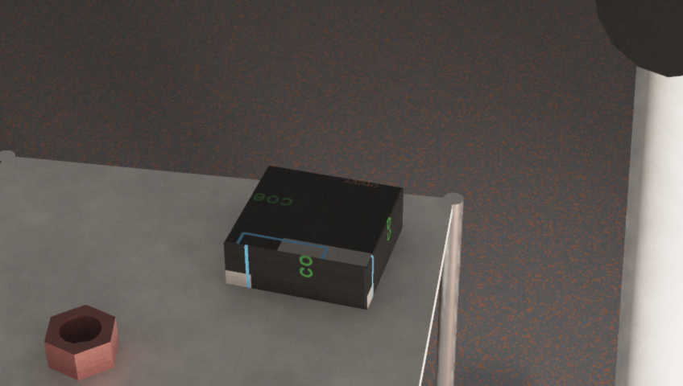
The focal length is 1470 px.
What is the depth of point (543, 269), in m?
1.784
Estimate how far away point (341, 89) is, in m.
2.118
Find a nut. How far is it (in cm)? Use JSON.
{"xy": [83, 353], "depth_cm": 70.4}
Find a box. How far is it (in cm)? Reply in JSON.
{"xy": [315, 236], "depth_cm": 75.7}
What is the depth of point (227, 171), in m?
1.954
